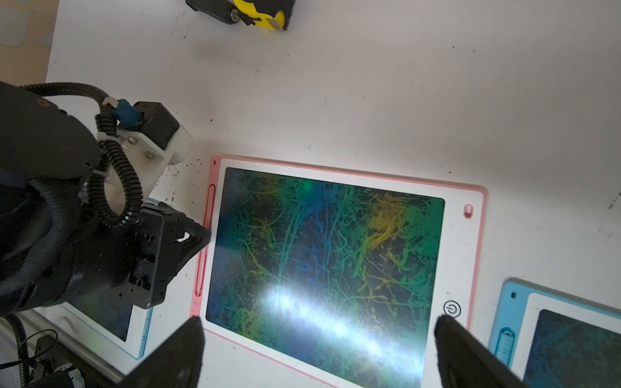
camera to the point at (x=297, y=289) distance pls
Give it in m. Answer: 0.260 m
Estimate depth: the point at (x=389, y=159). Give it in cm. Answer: 23.7 cm
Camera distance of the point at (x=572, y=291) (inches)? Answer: 7.3 in
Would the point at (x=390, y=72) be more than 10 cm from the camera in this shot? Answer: yes
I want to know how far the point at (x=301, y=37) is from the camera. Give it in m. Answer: 0.272 m
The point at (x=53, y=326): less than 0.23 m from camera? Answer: no
